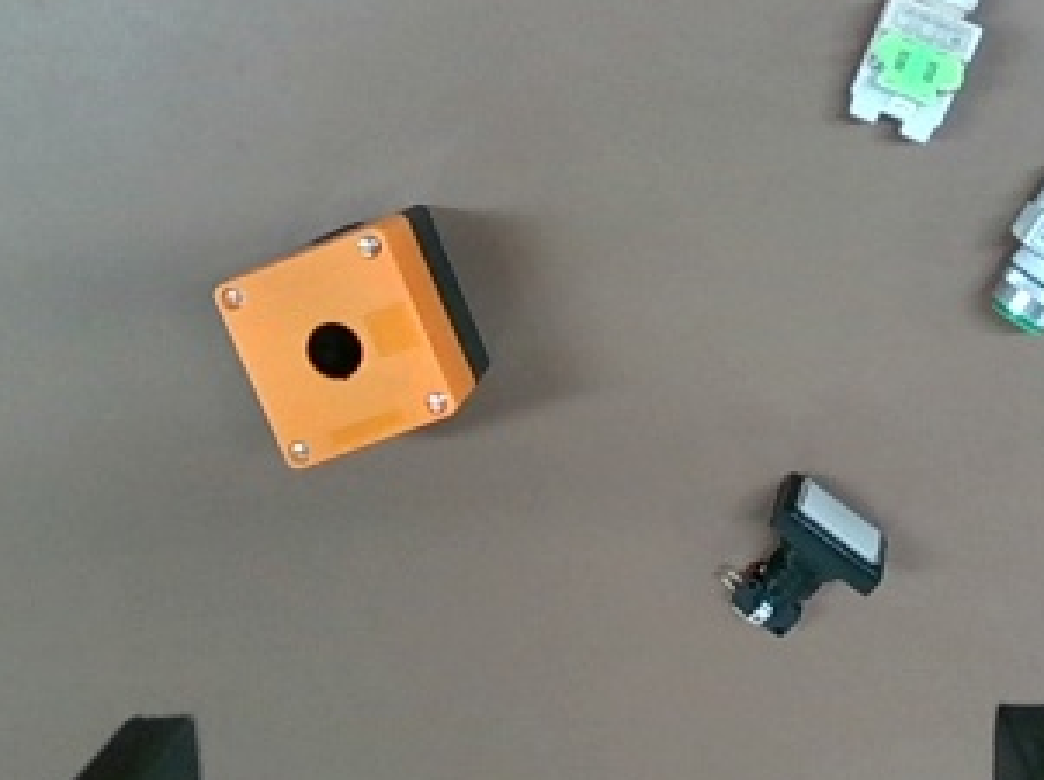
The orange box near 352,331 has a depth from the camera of 50 centimetres.
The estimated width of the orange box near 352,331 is 9 centimetres.
